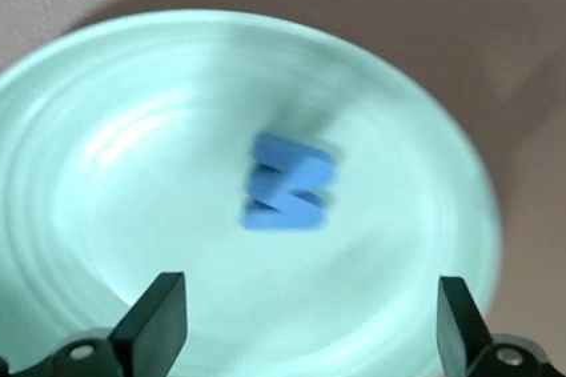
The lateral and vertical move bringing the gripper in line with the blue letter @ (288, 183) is 0.01m left and 0.04m up.
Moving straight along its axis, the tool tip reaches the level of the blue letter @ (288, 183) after 0.03m.
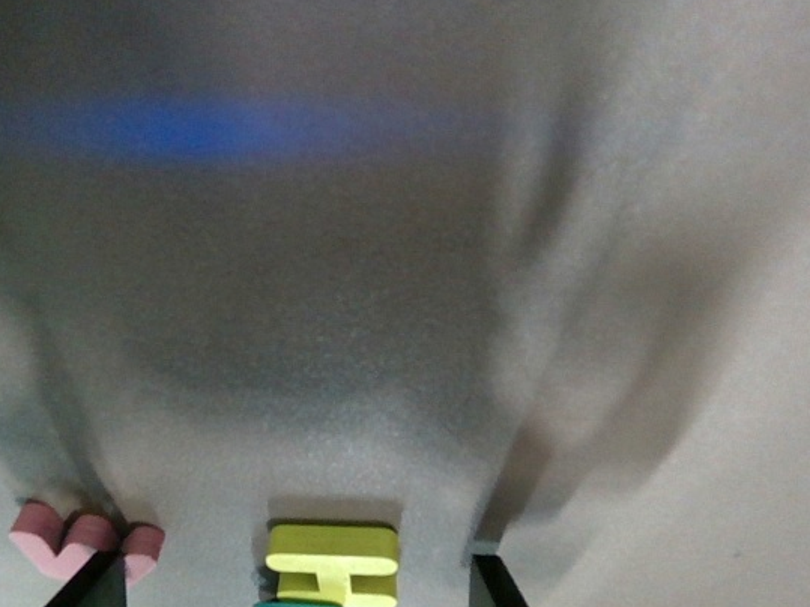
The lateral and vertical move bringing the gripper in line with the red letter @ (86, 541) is 0.05m left and 0.02m up.
